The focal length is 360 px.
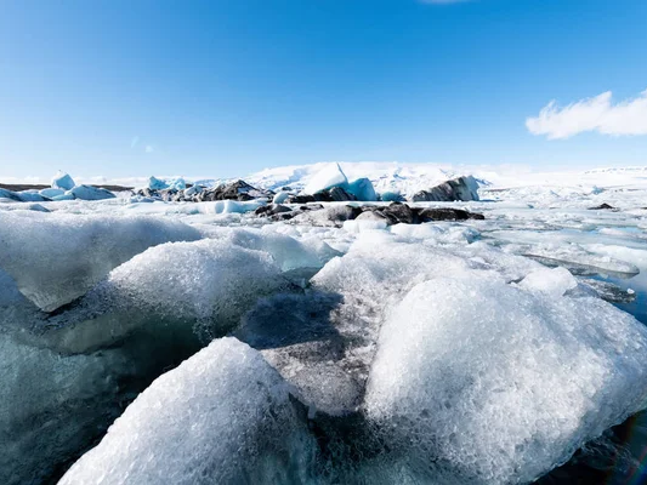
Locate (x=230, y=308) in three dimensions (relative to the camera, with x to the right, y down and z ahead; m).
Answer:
(-0.49, 0.34, 1.87)

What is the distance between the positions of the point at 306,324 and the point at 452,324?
0.79 m

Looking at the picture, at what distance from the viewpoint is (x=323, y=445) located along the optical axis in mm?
1107

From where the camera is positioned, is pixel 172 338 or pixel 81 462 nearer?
pixel 81 462

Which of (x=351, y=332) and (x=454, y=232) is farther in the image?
(x=454, y=232)

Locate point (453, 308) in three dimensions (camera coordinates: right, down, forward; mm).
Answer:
(474, 243, 1348)

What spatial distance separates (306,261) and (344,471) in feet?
7.75

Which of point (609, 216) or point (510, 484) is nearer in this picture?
point (510, 484)

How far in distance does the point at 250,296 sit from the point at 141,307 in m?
0.57

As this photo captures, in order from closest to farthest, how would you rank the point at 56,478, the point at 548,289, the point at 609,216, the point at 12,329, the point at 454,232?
the point at 56,478 → the point at 12,329 → the point at 548,289 → the point at 454,232 → the point at 609,216

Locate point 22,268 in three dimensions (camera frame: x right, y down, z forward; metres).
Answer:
(-1.42, 0.12, 1.67)

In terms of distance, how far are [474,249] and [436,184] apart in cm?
2077

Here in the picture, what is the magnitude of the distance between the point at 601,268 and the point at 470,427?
3.82 meters

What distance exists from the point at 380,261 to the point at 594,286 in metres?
2.06

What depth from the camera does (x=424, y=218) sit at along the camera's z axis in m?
10.00

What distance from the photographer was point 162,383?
1002 millimetres

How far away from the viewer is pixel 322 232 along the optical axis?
19.9 feet

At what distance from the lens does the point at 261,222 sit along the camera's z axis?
29.4 ft

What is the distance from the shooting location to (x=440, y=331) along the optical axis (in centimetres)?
130

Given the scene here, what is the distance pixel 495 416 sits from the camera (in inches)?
44.6

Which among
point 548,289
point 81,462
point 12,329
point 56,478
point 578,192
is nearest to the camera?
point 81,462

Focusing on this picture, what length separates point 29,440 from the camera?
3.69 ft

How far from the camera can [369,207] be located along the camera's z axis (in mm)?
10838
